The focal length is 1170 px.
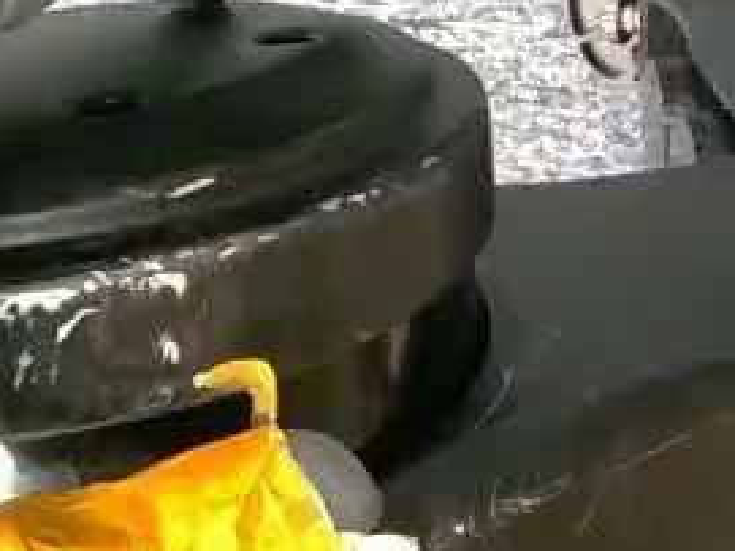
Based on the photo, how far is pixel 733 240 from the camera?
195mm

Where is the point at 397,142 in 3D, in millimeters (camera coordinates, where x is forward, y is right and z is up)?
(130, 3, 15)

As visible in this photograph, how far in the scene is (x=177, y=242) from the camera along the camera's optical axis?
0.366ft

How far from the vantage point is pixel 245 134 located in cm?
12.3

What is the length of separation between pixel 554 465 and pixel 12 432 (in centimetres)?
6.3

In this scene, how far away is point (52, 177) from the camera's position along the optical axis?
0.12 m

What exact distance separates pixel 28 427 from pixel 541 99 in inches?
23.29

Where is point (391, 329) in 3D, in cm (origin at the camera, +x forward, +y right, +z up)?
(13.2, 0.3, -0.6)

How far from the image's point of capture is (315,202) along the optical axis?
119mm

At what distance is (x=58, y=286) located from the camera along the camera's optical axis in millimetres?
107

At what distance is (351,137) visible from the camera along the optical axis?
128 millimetres

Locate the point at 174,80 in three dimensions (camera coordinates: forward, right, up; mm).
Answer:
(134, -22, 23)

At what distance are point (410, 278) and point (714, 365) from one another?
50 millimetres

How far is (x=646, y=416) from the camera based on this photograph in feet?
0.48

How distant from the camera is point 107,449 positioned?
0.12m

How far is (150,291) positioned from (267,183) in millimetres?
17
